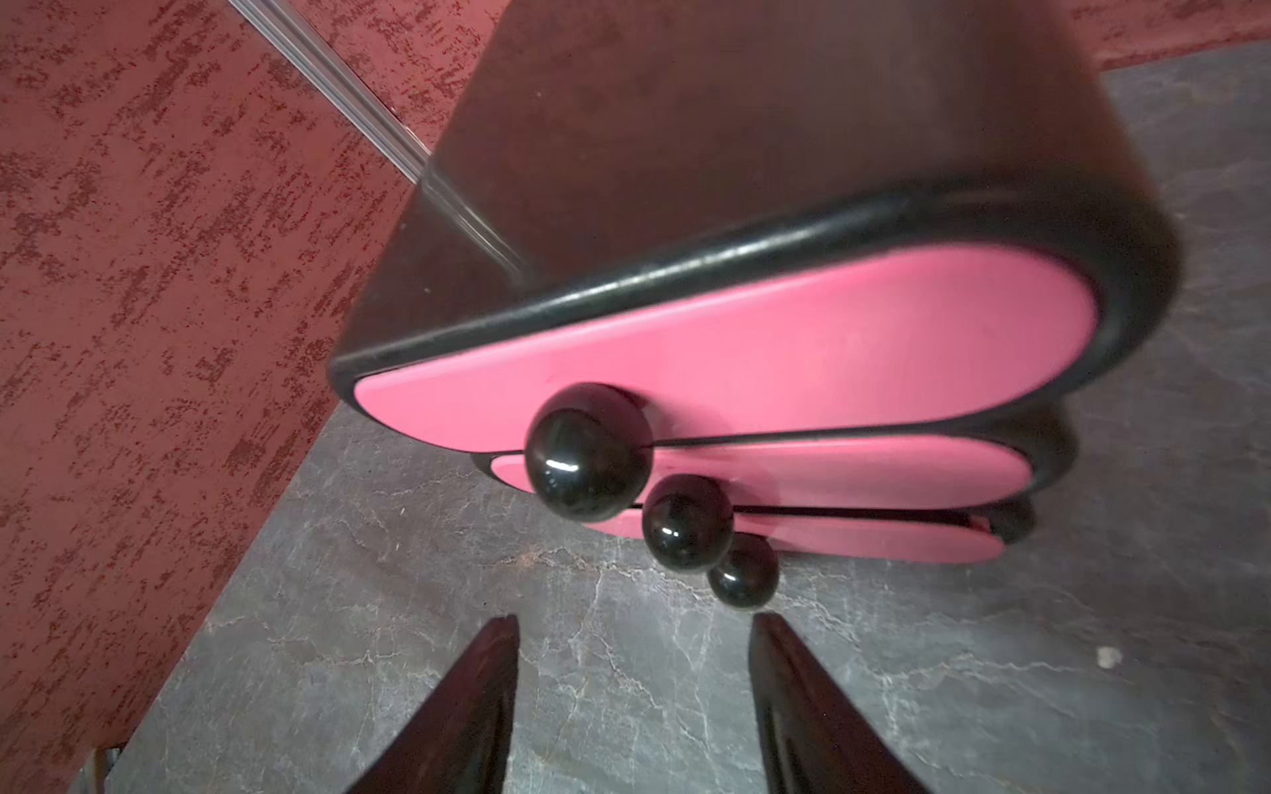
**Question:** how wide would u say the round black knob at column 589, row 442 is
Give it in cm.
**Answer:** 2.9 cm, roughly.

